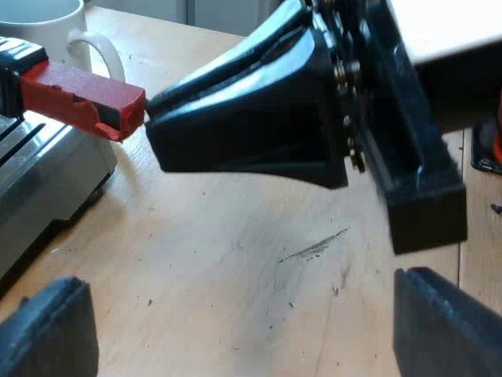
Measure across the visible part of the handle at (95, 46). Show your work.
Real size ~ 4.9 cm
Edges: (73, 29), (123, 69)
Size in pixels = sqrt((123 - 73)**2 + (69 - 29)**2) = 64 px
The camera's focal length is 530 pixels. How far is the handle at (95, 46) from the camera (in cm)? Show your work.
Depth = focal length * real size / size in pixels = 530 * 4.9 / 64 = 40.6 cm
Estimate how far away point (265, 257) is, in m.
0.356
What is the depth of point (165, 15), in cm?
125.8
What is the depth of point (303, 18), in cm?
19.8
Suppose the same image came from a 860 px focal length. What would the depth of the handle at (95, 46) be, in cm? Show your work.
Depth = focal length * real size / size in pixels = 860 * 4.9 / 64 = 65.8 cm
